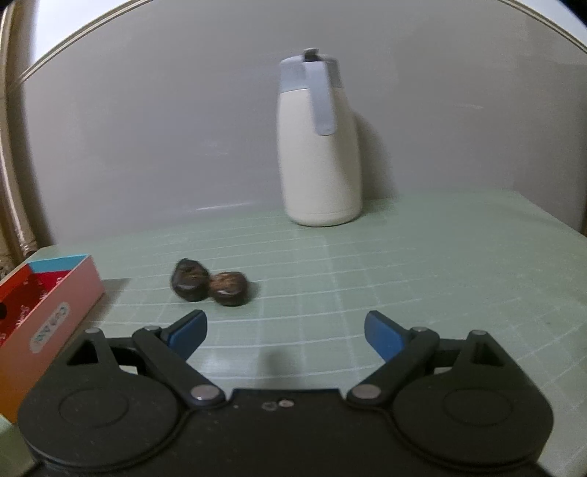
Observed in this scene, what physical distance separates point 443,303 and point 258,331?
171mm

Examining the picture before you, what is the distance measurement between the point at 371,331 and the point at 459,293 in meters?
0.17

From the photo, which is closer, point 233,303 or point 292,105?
point 233,303

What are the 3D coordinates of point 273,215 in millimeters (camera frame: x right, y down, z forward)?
(-22, -62, 497)

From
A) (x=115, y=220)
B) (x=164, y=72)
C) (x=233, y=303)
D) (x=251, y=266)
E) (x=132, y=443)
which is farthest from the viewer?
(x=115, y=220)

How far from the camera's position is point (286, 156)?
0.39 meters

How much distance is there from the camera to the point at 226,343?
21.7cm

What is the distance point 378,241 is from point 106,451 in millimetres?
360

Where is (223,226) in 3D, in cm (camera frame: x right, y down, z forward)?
(-11.0, -4.1, 47.8)

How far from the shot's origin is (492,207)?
1.340 ft

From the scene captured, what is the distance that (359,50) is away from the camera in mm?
400

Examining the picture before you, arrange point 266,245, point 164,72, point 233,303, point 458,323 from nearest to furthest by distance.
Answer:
point 458,323 < point 233,303 < point 266,245 < point 164,72

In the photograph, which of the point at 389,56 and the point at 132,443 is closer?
the point at 132,443

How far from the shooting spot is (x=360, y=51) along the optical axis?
0.40 meters

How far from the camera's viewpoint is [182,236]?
463mm

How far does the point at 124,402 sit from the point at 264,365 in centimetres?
15.6

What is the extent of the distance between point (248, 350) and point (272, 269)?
0.417 ft

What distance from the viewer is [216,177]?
516mm

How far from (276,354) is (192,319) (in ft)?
0.35

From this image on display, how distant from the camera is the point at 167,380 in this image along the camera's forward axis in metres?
0.06

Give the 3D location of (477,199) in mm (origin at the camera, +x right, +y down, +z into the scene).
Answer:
(394, -104, 453)

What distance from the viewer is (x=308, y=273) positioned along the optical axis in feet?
1.00

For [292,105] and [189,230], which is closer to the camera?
[292,105]
